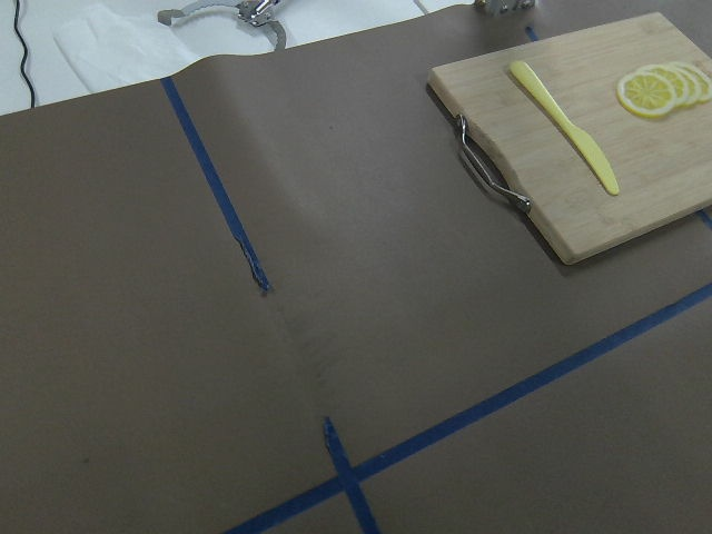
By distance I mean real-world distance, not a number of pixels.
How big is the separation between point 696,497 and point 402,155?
348mm

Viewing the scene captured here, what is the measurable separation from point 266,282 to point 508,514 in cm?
23.3

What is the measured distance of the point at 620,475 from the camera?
355mm

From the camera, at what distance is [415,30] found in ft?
1.86

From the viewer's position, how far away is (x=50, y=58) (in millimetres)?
628

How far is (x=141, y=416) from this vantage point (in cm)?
33.8

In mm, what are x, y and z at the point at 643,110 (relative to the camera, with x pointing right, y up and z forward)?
(286, 159, 514)

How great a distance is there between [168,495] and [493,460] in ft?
0.69

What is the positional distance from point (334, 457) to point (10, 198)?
1.057 feet

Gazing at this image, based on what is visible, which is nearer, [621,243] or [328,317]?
[328,317]

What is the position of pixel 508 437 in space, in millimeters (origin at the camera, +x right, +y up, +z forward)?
(106, -116, 359)

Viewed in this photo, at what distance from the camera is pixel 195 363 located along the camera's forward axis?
359mm

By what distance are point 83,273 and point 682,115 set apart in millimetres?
572

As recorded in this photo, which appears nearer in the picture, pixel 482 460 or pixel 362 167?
pixel 482 460

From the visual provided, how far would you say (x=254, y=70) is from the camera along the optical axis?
0.51 meters

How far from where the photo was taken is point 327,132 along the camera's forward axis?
1.571 feet

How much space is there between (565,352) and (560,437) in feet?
0.22

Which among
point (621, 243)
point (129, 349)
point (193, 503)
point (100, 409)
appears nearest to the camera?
point (193, 503)

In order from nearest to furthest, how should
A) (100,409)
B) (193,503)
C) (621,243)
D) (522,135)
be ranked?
(193,503)
(100,409)
(621,243)
(522,135)

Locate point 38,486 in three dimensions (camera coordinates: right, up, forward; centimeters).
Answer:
(-19.2, -13.1, 31.1)

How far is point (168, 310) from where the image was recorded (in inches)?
14.81

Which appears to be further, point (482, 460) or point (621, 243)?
point (621, 243)

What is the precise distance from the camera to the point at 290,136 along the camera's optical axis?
1.546 ft
